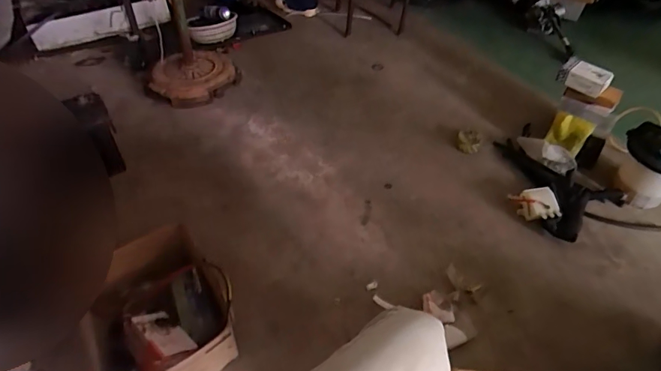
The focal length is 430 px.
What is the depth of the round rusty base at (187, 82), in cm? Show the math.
Endpoints: (147, 89), (239, 70)
True span ≈ 38.8 cm
Apparent span = √((239 - 147)² + (89 - 70)²) = 94 px
Depth = focal length × true span / apparent span = 430 × 38.8 / 94 = 177.5 cm
